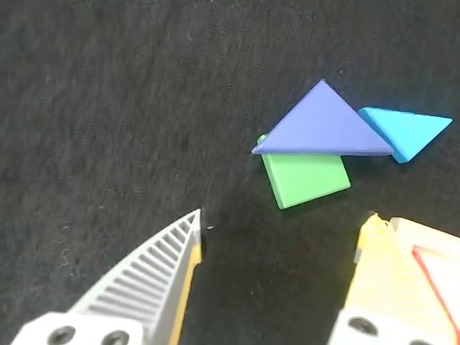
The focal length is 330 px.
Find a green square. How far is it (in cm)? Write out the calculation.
Pixel: (305, 179)
Edges: (270, 183), (341, 159)
Size in the image = √((341 - 270)² + (183 - 159)²) = 75 px
Physical size ≈ 3.5 cm
Depth = focal length · physical size / size in the image = 330 · 3.5 / 75 = 15.4 cm
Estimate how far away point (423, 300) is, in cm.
8.2
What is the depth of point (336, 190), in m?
0.152
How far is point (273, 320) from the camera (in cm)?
14.9
